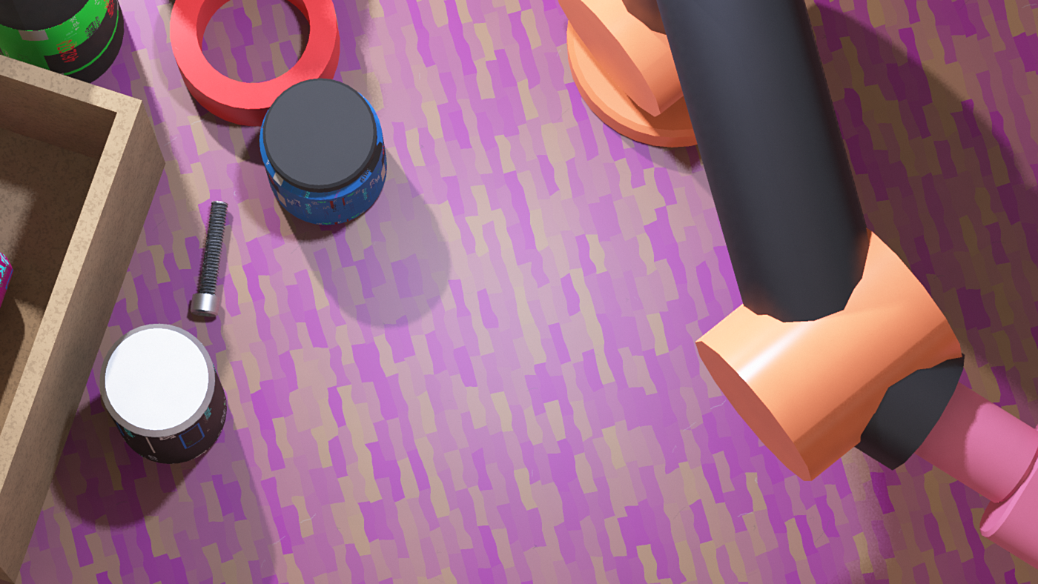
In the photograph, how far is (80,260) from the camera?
279.4cm

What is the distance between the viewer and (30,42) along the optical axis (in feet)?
9.411

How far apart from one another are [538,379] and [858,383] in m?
0.384

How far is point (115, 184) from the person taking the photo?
9.244ft

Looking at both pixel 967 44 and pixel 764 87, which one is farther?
pixel 967 44

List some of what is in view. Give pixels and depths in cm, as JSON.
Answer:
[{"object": "jar", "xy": [323, 151], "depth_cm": 287.9}]

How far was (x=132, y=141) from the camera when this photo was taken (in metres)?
2.829

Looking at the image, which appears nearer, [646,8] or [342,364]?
[646,8]

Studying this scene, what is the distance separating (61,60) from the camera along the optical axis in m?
2.918

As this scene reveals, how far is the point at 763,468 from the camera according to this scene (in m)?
2.934

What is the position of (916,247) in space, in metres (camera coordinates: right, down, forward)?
(0.266, -0.029, 2.964)

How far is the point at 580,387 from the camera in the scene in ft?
9.668

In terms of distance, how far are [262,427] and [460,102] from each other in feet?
0.846

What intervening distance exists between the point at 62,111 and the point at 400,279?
10.22 inches

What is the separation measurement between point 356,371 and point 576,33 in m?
0.269

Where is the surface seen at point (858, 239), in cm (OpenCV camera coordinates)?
(20.0, -3.1, 261.7)

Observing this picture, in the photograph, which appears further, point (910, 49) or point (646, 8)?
point (910, 49)

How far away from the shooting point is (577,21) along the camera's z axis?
288.2 centimetres
